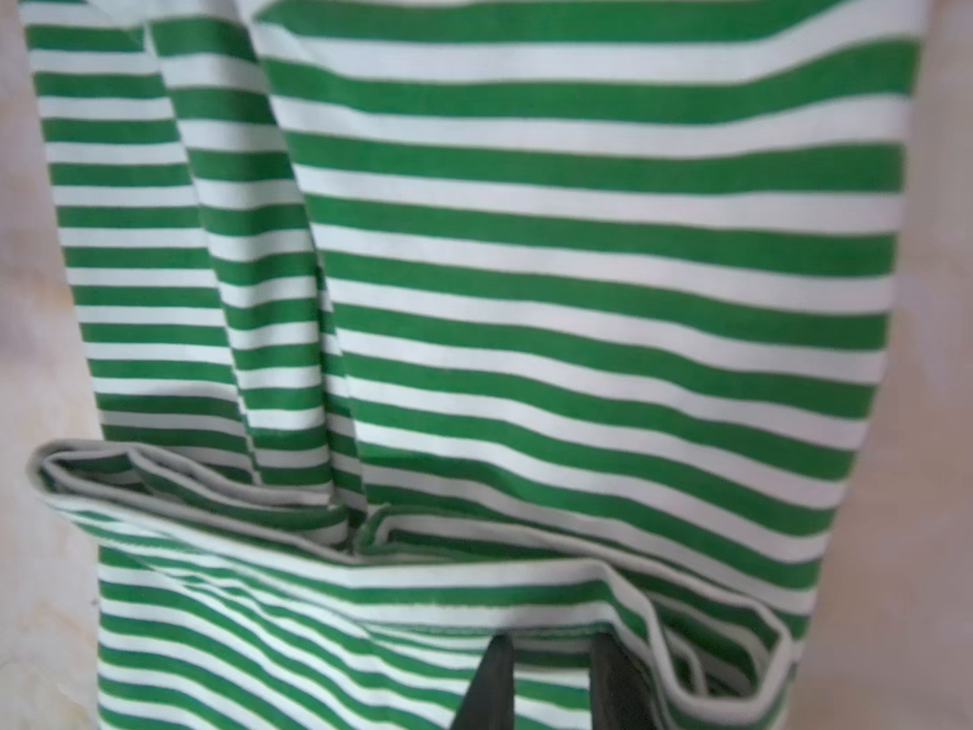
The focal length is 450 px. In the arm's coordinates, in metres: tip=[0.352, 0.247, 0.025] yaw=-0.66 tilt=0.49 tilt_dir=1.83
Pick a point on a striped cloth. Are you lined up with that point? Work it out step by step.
Striped cloth: at (479, 256)
Spot straight below the gripper: (544, 659)
Error right in the picture ≈ -0.010 m
Error up in the picture ≈ 0.075 m
Picture right, in the arm's axes = (cos(yaw), sin(yaw)) = (cos(-0.66), sin(-0.66)) = (0.790, -0.613)
Picture up, in the arm's axes = (-sin(yaw), cos(yaw)) = (0.613, 0.790)
Move = error right × picture right + error up × picture up = -0.010 × (0.790, -0.613) + 0.075 × (0.613, 0.790) = (0.038, 0.065) m
Target = tip + move = (0.352, 0.247) + (0.038, 0.065) = (0.390, 0.312) m
Length of the move = √(0.038² + 0.065²) = 0.075 m
Lined up (within 0.02 m)? 0.075 ≥ 0.02, so no
